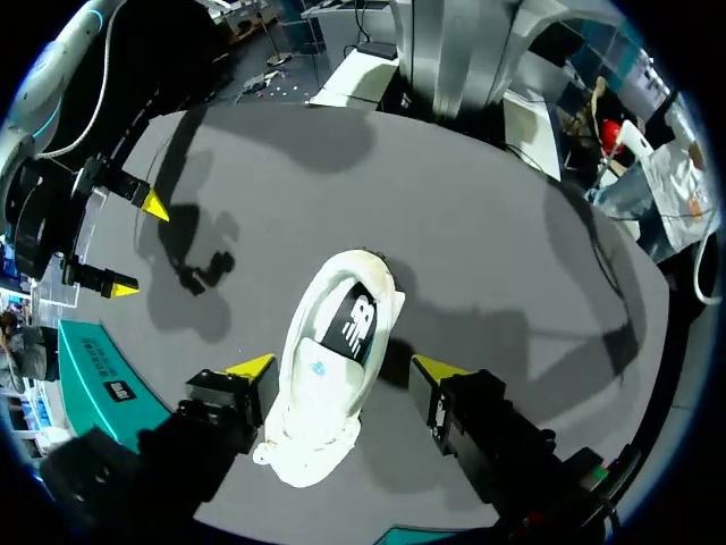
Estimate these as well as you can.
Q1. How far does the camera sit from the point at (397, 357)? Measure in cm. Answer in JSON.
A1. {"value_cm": 26.3}

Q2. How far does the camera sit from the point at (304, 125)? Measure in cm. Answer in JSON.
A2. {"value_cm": 34.1}

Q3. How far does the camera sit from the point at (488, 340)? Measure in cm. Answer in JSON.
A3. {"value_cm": 25.3}

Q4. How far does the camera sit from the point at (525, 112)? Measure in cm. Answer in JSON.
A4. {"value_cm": 54.4}

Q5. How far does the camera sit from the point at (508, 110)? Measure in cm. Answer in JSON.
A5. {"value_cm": 55.0}

